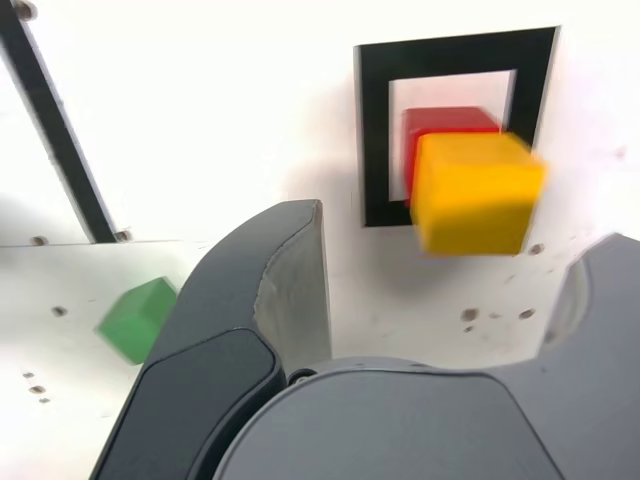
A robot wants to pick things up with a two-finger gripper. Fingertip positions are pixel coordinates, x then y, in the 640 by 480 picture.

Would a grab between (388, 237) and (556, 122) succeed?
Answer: Yes

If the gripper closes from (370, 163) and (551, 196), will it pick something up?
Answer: Yes

